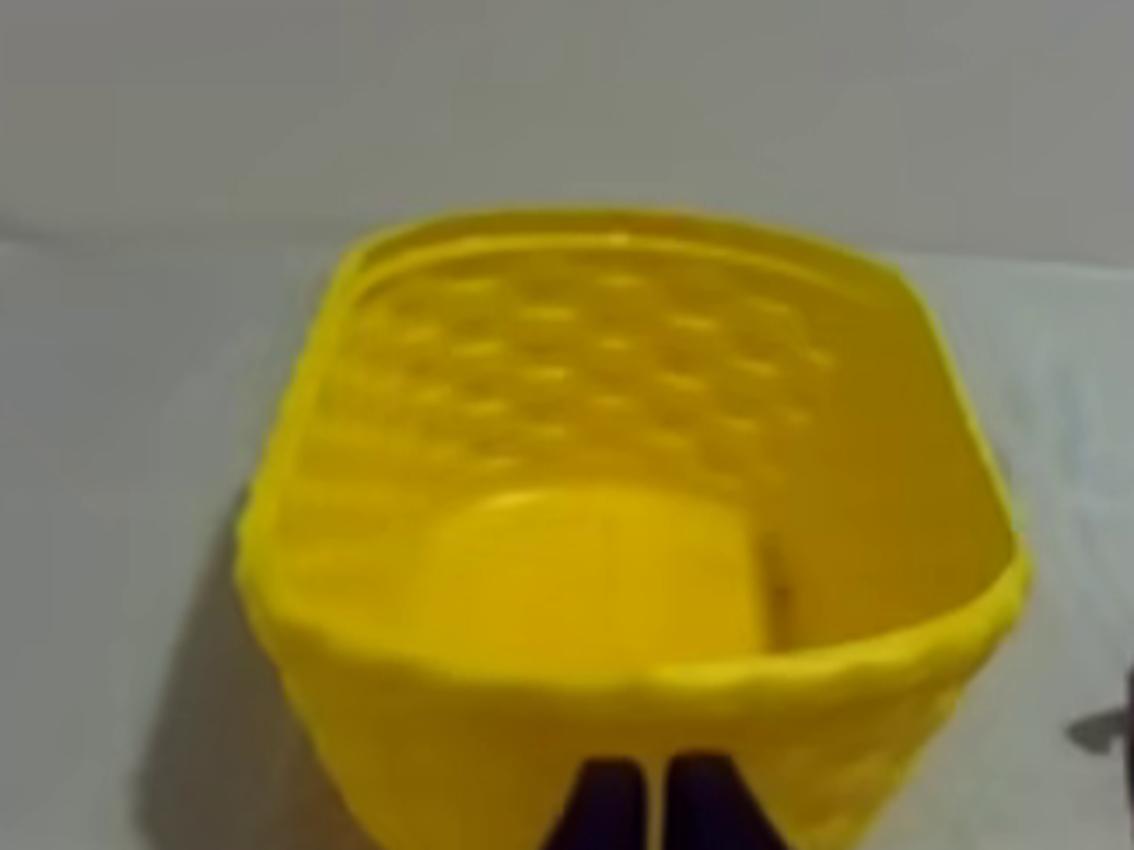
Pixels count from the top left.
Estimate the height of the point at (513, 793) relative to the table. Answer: Around 7.4 centimeters
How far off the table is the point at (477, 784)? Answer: Around 7.5 centimeters
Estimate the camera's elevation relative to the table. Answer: Around 31.2 centimeters
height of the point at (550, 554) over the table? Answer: Around 0.0 centimeters
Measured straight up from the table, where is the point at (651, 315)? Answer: Around 7.6 centimeters
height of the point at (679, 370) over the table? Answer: Around 5.4 centimeters
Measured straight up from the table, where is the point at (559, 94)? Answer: Around 7.8 centimeters
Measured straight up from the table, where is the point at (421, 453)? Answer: Around 3.3 centimeters
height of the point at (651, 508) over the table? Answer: Around 0.0 centimeters
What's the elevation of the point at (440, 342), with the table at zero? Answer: Around 7.1 centimeters
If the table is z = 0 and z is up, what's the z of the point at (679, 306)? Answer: Around 7.9 centimeters
